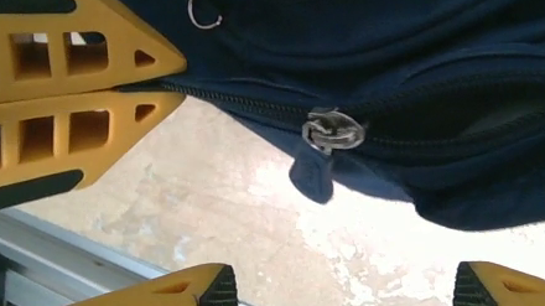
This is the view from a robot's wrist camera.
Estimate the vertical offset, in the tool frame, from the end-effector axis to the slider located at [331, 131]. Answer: 0.6 inches up
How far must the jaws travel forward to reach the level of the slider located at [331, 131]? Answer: about 1.4 inches
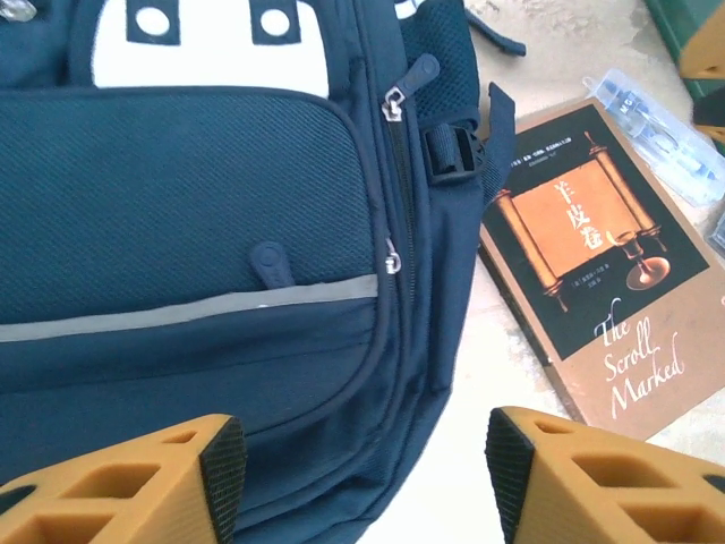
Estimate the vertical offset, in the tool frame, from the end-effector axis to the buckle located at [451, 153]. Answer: 1.0 inches up
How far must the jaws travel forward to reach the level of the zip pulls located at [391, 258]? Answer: about 4.2 inches
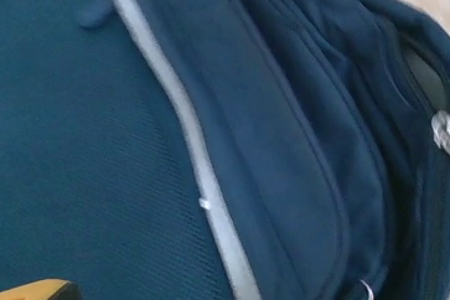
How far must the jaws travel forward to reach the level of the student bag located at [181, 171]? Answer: about 4.4 inches
